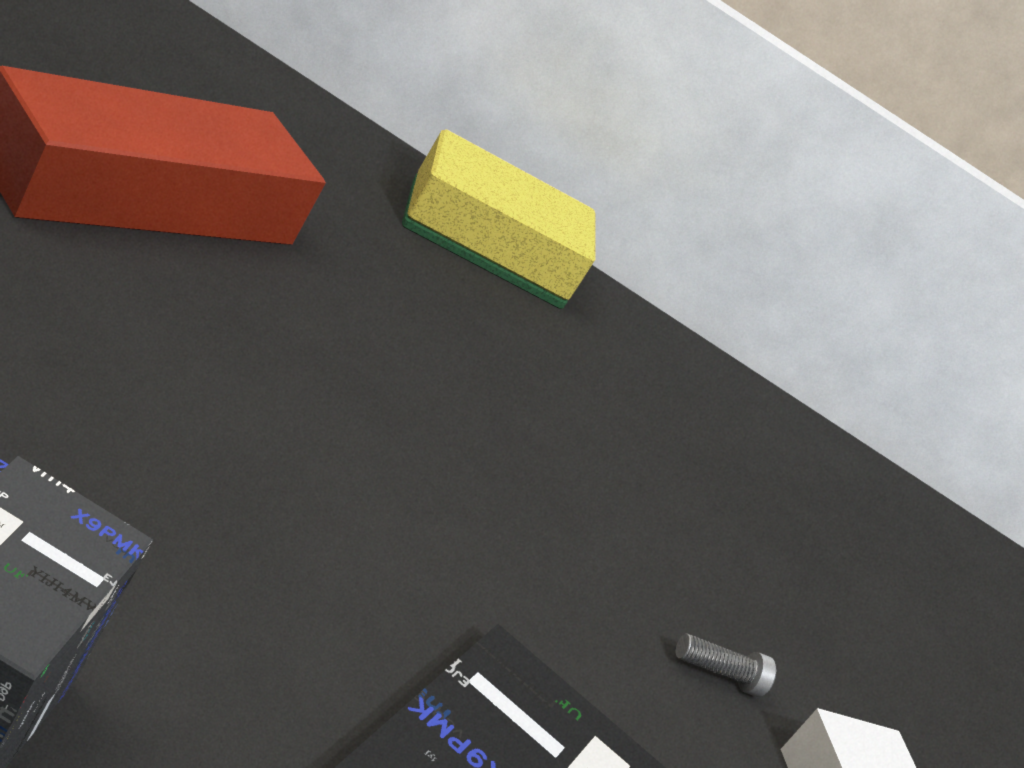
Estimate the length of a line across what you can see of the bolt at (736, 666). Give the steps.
Actual size ~ 4.6 cm
Edge pixels: (678, 643), (773, 681)
Size in pixels = sqrt((773 - 678)**2 + (681 - 643)**2) = 102 px
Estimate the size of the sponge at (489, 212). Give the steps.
Actual size ~ 11.1 cm
Edge pixels: (417, 174), (589, 267)
Size in pixels = sqrt((589 - 417)**2 + (267 - 174)**2) = 196 px
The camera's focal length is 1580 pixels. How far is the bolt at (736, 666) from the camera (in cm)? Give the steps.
Depth = focal length * actual size / size in pixels = 1580 * 4.6 / 102 = 71.3 cm
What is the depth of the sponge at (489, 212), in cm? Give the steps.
Depth = focal length * actual size / size in pixels = 1580 * 11.1 / 196 = 89.5 cm
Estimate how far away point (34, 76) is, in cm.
71.4
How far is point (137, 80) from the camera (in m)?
0.86
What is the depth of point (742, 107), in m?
0.95
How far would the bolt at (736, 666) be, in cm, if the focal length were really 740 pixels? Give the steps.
Depth = focal length * actual size / size in pixels = 740 * 4.6 / 102 = 33.4 cm
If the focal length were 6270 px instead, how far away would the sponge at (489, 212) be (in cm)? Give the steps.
Depth = focal length * actual size / size in pixels = 6270 * 11.1 / 196 = 355.1 cm
